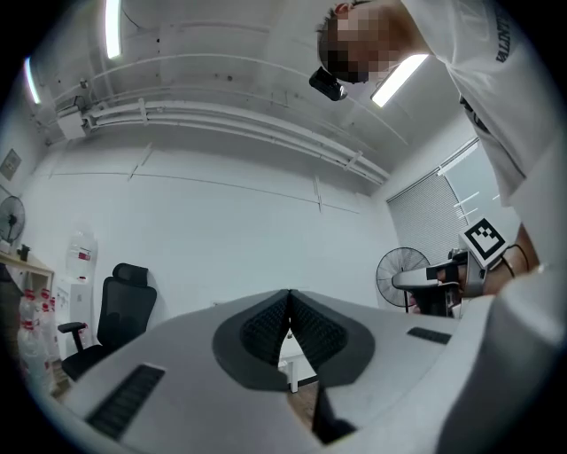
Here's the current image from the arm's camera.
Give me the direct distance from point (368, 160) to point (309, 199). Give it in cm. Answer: 111.8
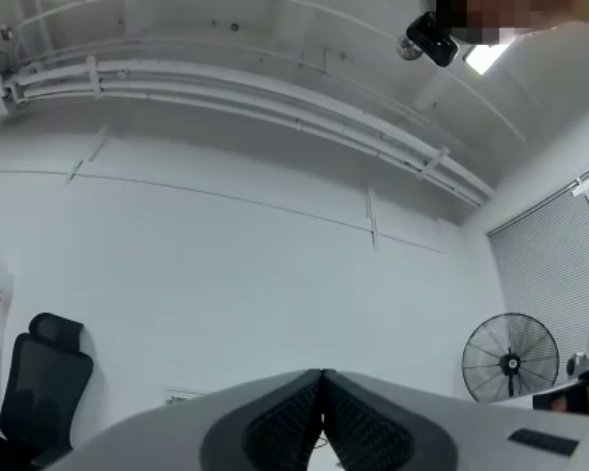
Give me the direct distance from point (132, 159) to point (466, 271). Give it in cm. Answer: 324.7
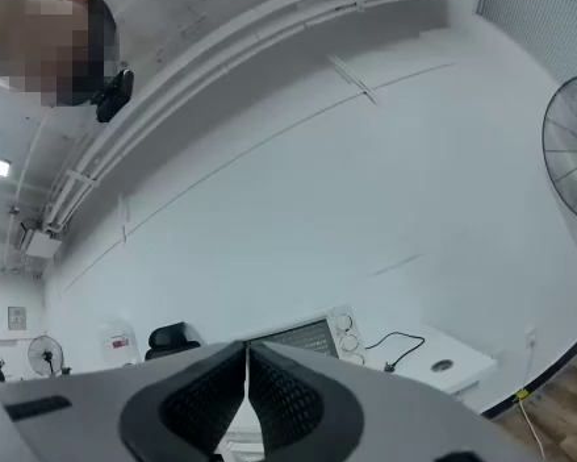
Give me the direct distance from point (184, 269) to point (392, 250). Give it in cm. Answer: 134.2
